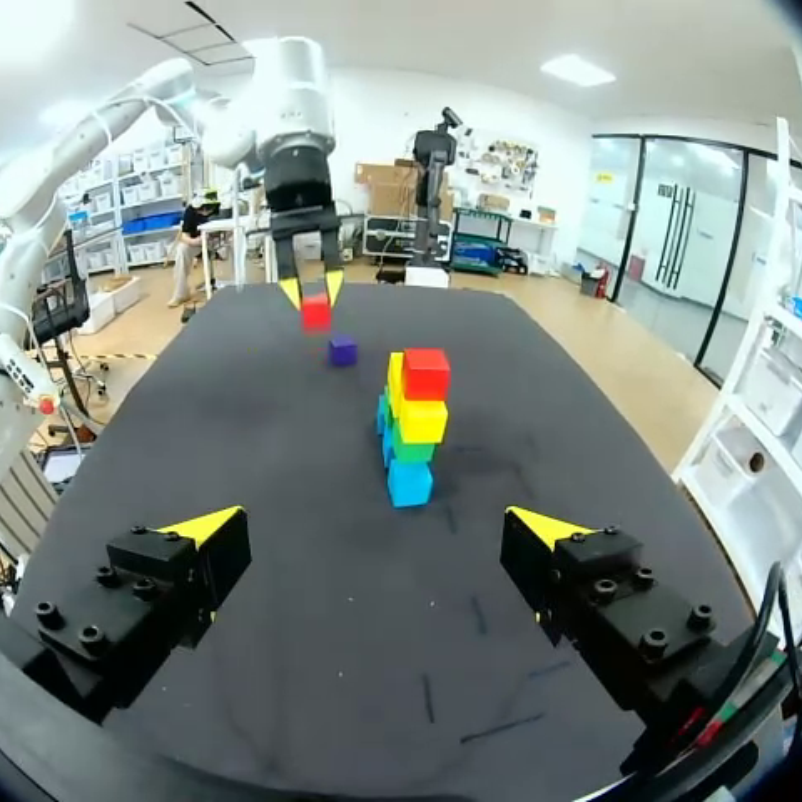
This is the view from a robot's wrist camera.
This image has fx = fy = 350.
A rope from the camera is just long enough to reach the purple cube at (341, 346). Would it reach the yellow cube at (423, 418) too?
Yes
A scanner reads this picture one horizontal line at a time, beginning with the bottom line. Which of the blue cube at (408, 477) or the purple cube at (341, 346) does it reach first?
The blue cube
